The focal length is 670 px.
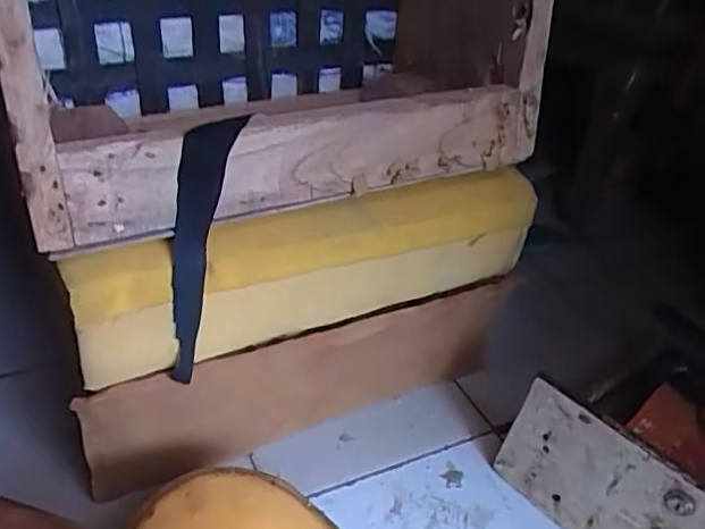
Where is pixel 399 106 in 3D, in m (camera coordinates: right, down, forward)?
(0.043, -0.146, 0.619)

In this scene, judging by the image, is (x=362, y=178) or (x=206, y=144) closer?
(x=206, y=144)

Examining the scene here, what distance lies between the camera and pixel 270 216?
23.64 inches

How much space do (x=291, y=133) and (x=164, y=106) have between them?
0.240 m

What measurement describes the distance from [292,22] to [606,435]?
22.04 inches

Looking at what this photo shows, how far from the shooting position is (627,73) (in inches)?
43.69

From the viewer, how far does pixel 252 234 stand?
1.957 feet

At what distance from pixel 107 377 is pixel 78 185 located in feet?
0.581

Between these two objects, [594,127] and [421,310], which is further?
[594,127]

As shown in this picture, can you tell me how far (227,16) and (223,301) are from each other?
319 mm

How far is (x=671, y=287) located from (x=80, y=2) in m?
0.912

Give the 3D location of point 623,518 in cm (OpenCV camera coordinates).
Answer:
(27.6, 25.9, 68.2)

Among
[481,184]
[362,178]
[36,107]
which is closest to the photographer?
[36,107]

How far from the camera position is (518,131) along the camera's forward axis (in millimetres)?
709

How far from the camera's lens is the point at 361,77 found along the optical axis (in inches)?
33.51

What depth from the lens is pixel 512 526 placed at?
0.733 metres

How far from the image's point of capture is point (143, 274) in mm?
565

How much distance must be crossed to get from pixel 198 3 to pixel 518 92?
34.7 cm

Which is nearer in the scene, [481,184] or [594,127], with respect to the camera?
[481,184]

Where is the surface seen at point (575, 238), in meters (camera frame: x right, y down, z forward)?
(0.377, -0.043, 1.135)

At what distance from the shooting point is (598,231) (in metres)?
1.277

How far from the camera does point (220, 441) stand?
68.3cm

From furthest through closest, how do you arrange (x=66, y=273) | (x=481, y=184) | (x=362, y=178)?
(x=481, y=184) → (x=362, y=178) → (x=66, y=273)
